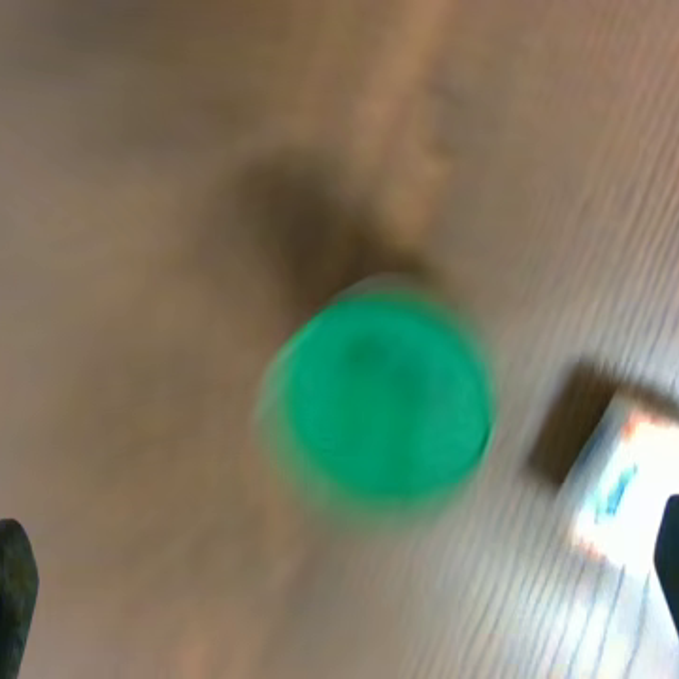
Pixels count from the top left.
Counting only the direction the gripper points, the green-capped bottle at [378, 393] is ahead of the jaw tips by 76 millimetres.
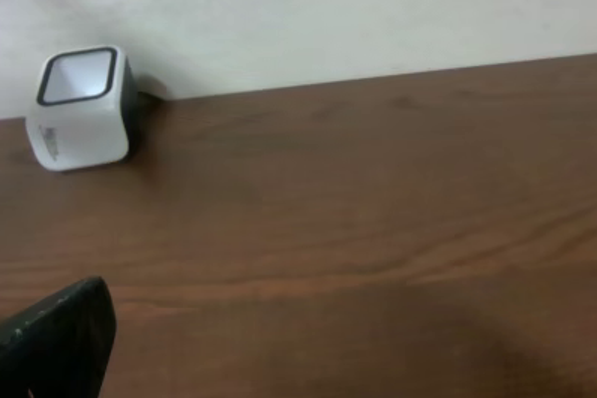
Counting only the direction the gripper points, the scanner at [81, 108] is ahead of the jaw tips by 348 millimetres.
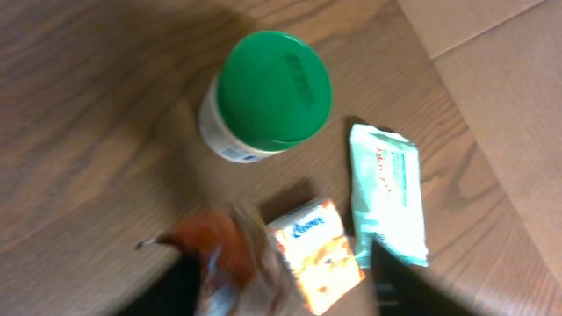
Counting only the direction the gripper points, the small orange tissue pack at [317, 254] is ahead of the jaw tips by 94 millimetres.
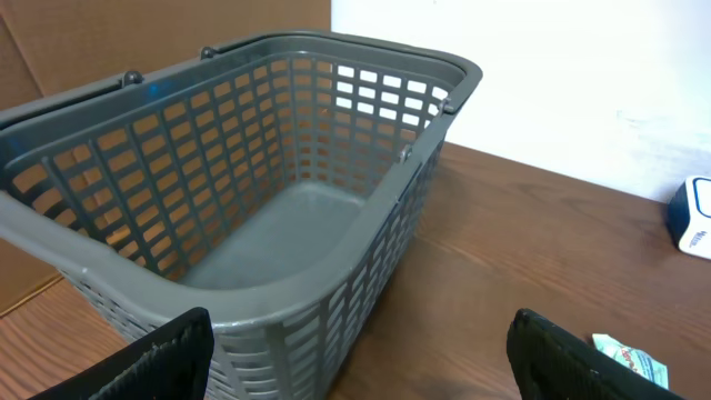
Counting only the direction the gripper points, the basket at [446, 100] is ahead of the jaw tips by 266 millimetres.
